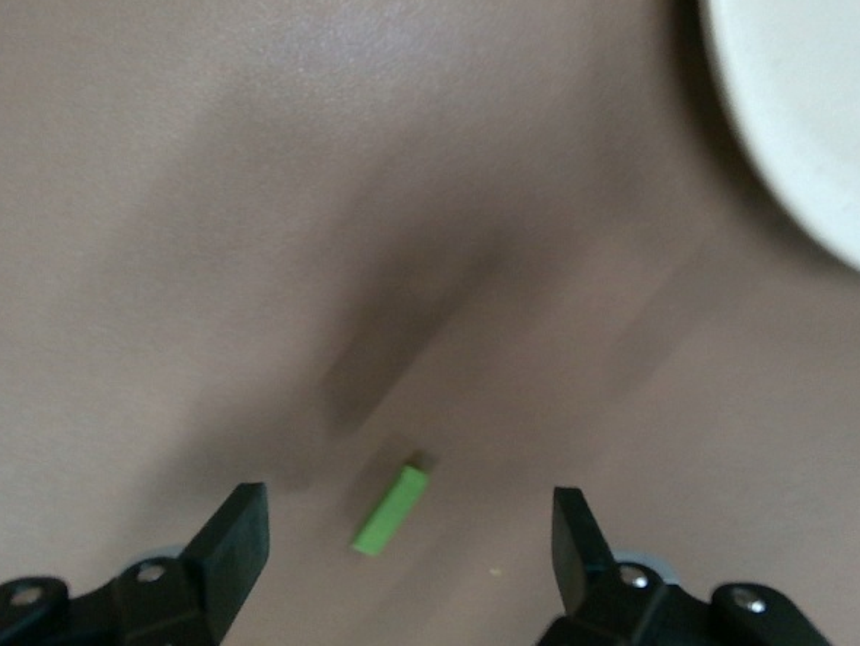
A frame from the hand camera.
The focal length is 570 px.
The lateral offset of the beige plate @ <827, 107> from the gripper fingertips is 5 inches to the right.
